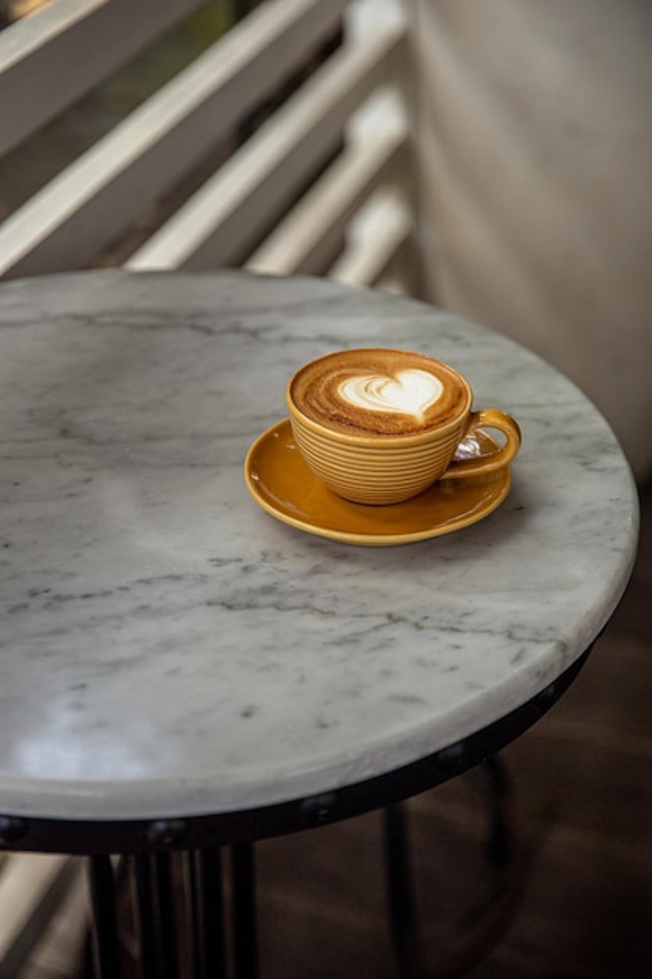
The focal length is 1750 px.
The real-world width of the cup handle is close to 3.2 cm.
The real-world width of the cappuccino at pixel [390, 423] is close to 8.5 cm.
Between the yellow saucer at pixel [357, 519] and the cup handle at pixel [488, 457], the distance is 8.4 cm.
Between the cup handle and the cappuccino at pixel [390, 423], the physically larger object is the cappuccino.
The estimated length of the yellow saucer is 13.7 cm.
